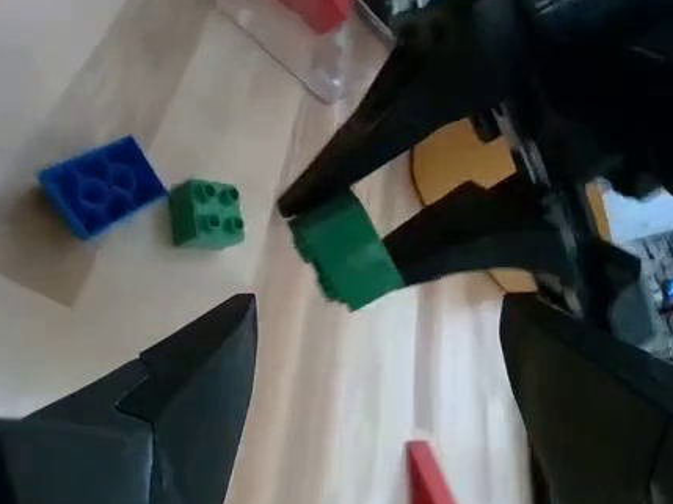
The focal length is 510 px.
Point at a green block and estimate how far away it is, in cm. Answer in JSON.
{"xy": [206, 214], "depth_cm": 25.6}
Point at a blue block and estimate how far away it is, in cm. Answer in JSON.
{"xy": [102, 186], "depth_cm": 21.4}
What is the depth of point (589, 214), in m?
0.173
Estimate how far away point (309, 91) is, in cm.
40.9
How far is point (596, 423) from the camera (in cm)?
7.3
